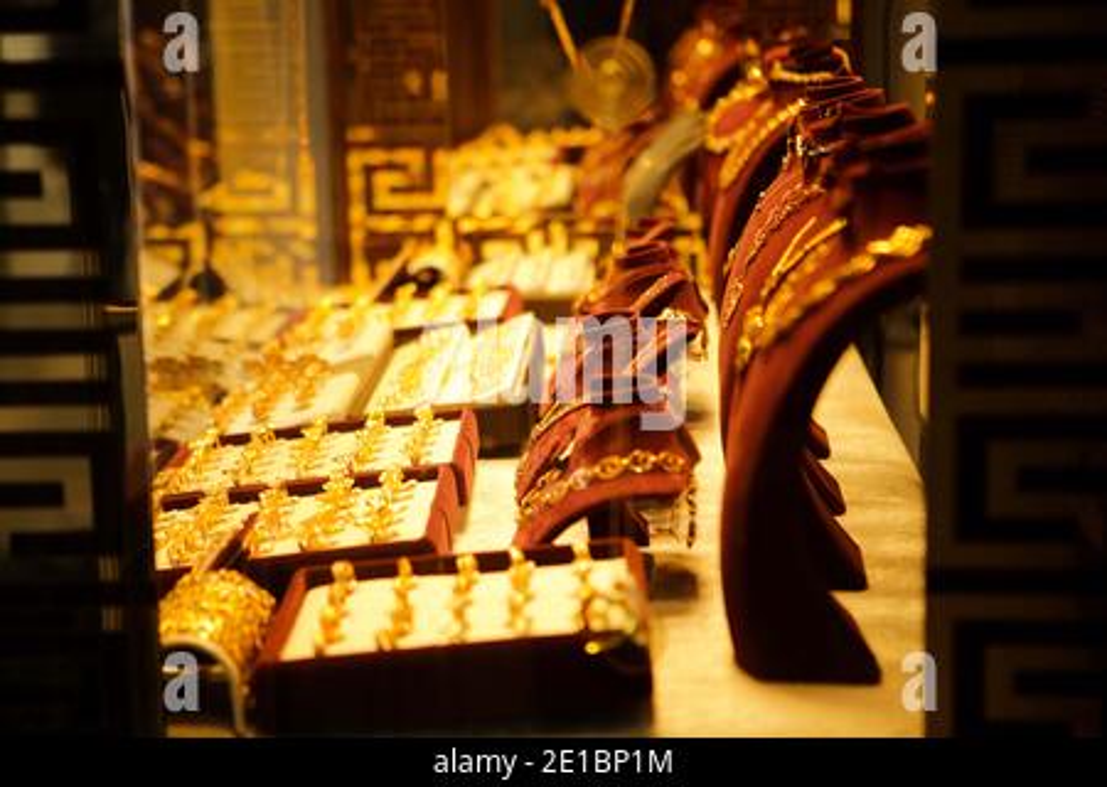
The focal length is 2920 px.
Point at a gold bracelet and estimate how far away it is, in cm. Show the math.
Position in the image: (217, 613)
Endpoints: (158, 606), (266, 623)
Apparent span = √((266 − 158)² + (623 − 606)²) = 109 px
Real span ≈ 5.4 cm
Distance from the camera = focal length × real span ÷ apparent span = 2920 × 5.4 ÷ 109 = 144.7 cm
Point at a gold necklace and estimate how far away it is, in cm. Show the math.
Position in the image: (825, 286)
Endpoints: (739, 343), (926, 225)
Apparent span = √((926 − 739)² + (343 − 225)²) = 221 px
Real span ≈ 10.6 cm
Distance from the camera = focal length × real span ÷ apparent span = 2920 × 10.6 ÷ 221 = 140.1 cm
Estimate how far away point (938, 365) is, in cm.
126.8
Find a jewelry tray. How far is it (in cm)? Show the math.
Position in the image: (453, 665)
Endpoints: (252, 684), (645, 645)
Apparent span = √((645 − 252)² + (684 − 645)²) = 395 px
Real span ≈ 18.6 cm
Distance from the camera = focal length × real span ÷ apparent span = 2920 × 18.6 ÷ 395 = 137.5 cm
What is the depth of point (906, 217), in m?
1.372
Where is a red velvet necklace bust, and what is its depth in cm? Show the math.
Position in the image: (783, 407)
Endpoints: (753, 672), (872, 141)
Apparent span = √((872 − 753)² + (672 − 141)²) = 544 px
Real span ≈ 26.2 cm
Distance from the camera = focal length × real span ÷ apparent span = 2920 × 26.2 ÷ 544 = 140.6 cm
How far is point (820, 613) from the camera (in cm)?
140.9
